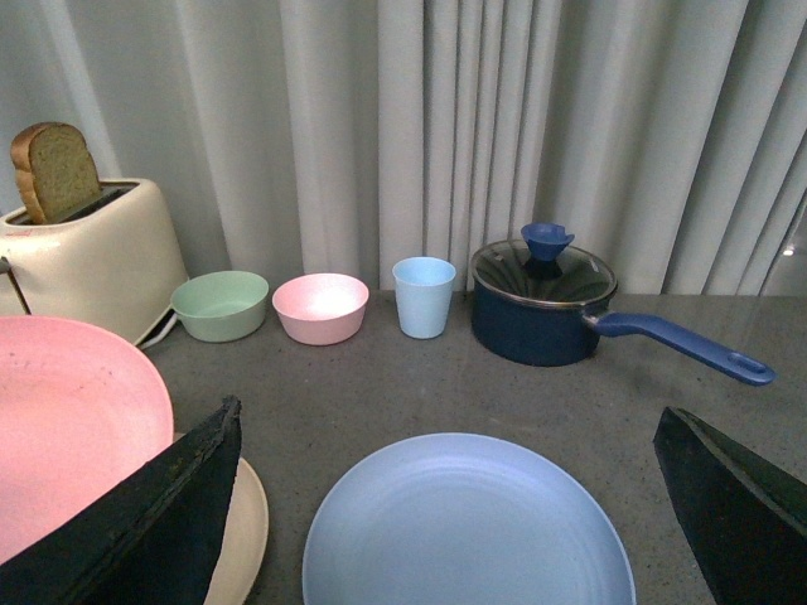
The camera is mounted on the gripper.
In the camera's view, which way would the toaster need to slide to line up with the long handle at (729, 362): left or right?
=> right
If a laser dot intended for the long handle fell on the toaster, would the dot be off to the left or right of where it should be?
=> left
